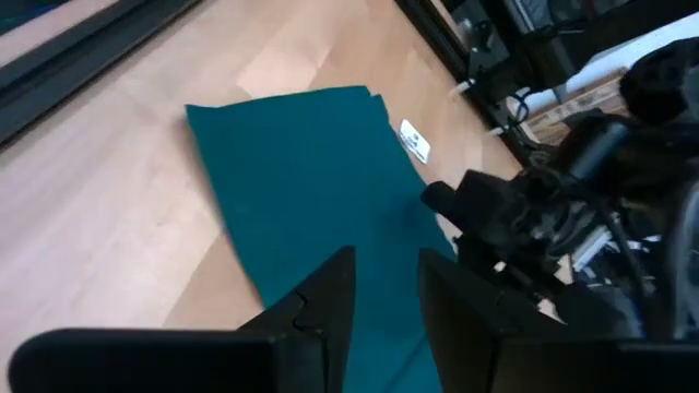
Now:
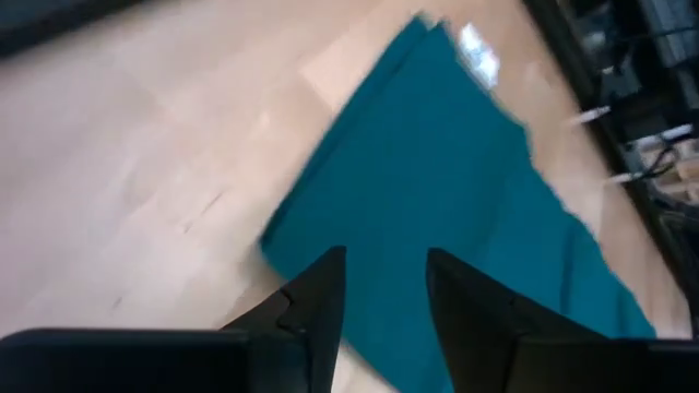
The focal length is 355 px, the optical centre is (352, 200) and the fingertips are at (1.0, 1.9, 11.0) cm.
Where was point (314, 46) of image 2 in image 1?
[244, 63]
